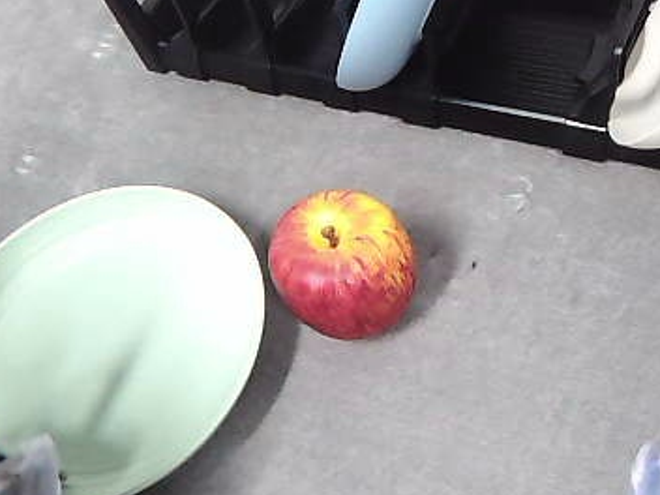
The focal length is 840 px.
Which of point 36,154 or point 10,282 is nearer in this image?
point 10,282

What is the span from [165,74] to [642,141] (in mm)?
336

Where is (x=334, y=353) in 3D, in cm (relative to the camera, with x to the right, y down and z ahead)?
(0.2, 5.6, 44.6)

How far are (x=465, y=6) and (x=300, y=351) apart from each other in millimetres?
233

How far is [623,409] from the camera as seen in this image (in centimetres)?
38.9

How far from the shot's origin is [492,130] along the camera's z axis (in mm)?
493

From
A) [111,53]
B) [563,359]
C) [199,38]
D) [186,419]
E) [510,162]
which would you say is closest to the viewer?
[563,359]

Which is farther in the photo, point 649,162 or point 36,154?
point 36,154

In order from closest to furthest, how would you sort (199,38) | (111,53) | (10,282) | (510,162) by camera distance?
1. (510,162)
2. (10,282)
3. (199,38)
4. (111,53)

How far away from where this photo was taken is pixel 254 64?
547 millimetres

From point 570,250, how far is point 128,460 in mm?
258

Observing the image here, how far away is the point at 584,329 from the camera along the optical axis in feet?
1.366

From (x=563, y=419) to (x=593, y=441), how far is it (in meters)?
0.017

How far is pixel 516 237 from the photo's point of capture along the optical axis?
45.5 cm

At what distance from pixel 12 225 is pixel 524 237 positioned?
1.076ft

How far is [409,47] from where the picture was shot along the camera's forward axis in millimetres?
446

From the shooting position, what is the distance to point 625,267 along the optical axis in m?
0.428

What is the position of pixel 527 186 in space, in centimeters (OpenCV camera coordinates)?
(11.0, -3.4, 47.0)

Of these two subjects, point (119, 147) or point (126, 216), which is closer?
point (126, 216)

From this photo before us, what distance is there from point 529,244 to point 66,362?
27.0 cm

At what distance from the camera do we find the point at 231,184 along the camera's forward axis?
529mm

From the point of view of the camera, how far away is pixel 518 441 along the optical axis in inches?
15.53

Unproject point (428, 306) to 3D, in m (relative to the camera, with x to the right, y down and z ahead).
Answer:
(0.052, 0.031, 0.446)
